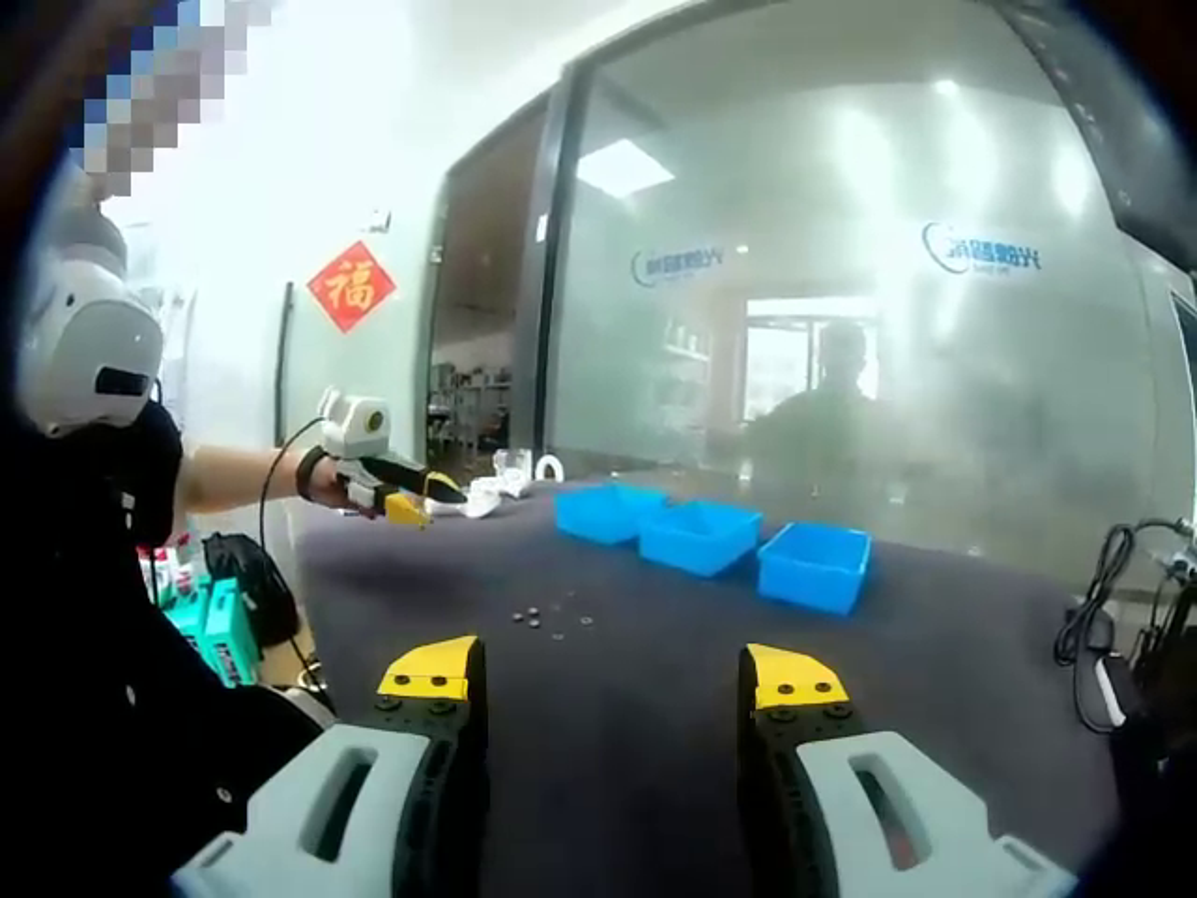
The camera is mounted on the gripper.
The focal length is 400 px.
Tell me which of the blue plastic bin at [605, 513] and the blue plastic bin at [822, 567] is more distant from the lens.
blue plastic bin at [605, 513]
